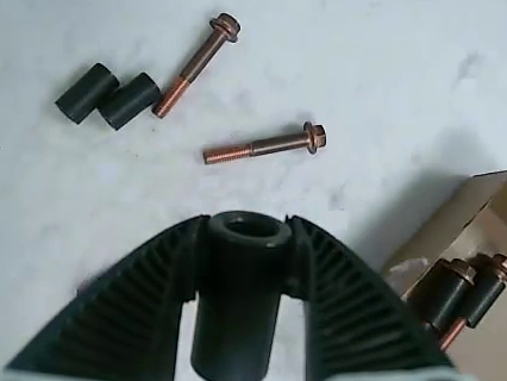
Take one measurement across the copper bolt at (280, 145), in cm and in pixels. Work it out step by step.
Physical size ≈ 6.1 cm
Edges: (225, 161), (325, 133)
Size in the image = √((325 - 225)² + (161 - 133)²) = 104 px
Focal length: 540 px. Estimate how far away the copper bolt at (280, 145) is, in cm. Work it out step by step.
Distance from the camera = focal length · physical size / size in the image = 540 · 6.1 / 104 = 31.7 cm
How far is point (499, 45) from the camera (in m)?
0.370
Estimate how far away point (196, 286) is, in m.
0.122
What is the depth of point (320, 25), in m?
0.343
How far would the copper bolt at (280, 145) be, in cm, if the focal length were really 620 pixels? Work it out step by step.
Distance from the camera = focal length · physical size / size in the image = 620 · 6.1 / 104 = 36.4 cm
